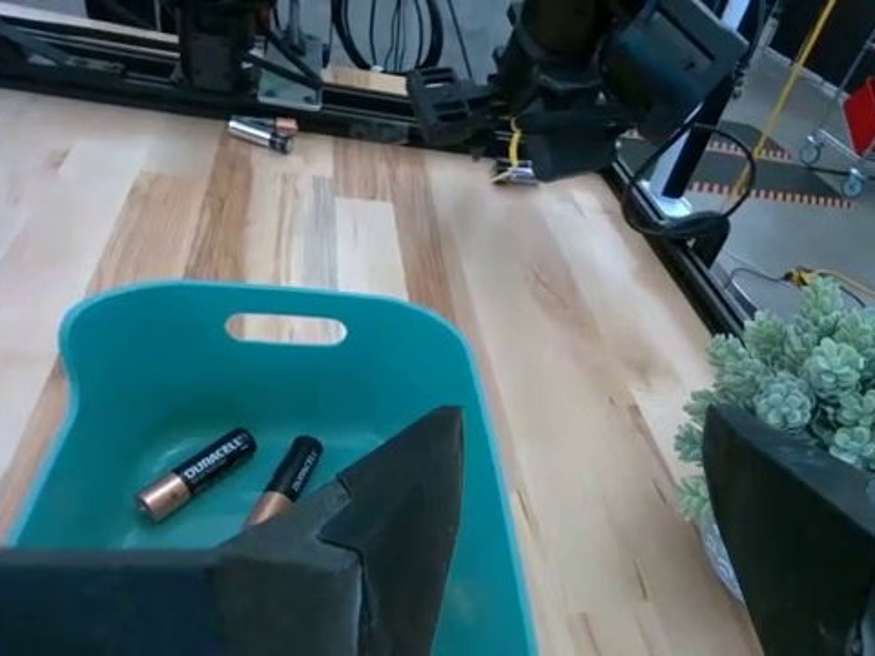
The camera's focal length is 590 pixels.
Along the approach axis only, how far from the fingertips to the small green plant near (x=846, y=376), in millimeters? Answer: 99 mm
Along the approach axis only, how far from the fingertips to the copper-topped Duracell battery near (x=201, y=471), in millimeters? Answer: 108 mm
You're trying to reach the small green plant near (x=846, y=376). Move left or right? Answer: Right
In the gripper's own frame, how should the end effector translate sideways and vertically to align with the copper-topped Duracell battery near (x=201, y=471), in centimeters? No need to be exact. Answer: Left 14 cm, down 8 cm
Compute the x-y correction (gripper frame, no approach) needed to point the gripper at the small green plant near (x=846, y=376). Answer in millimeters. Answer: Right 106 mm, down 35 mm
